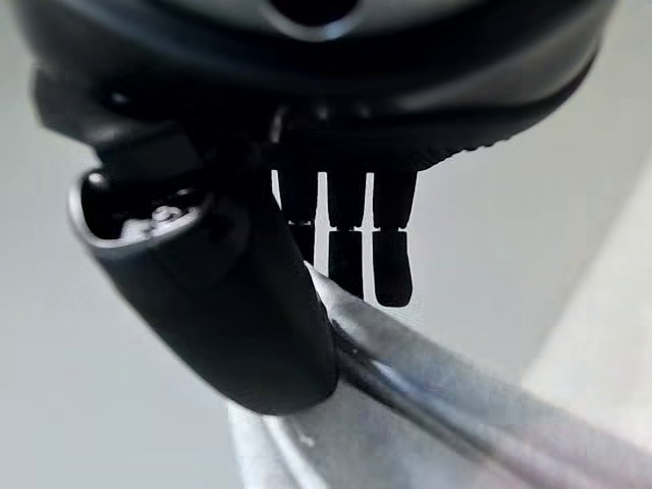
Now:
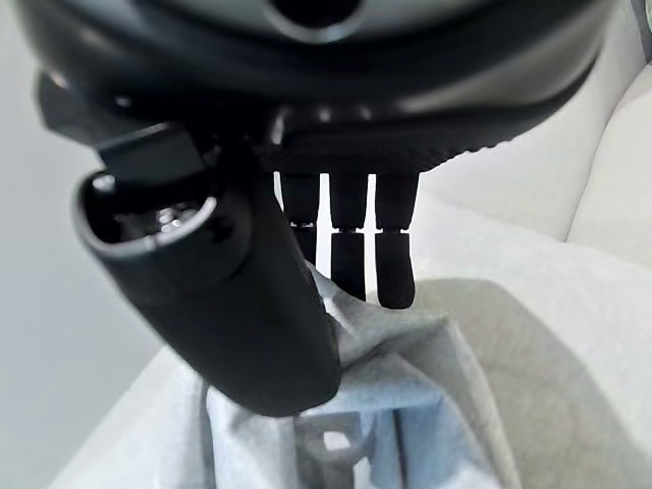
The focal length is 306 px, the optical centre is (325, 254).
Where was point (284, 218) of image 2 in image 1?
on the gripper
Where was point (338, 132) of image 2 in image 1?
on the gripper
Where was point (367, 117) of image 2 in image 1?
on the gripper
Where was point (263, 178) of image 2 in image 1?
on the gripper
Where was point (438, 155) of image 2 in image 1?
on the gripper
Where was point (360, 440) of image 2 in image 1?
out of view
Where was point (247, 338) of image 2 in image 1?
on the gripper
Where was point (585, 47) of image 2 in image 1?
on the gripper
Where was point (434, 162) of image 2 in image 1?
on the gripper
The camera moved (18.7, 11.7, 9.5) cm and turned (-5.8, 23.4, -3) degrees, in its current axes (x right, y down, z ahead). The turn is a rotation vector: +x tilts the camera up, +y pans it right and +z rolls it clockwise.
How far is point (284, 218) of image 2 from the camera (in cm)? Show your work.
In image 1: it moves with the camera, so can't triangulate
Estimated depth ≈ 6.8 cm
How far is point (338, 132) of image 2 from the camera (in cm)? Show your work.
In image 1: it moves with the camera, so can't triangulate
Estimated depth ≈ 6.5 cm
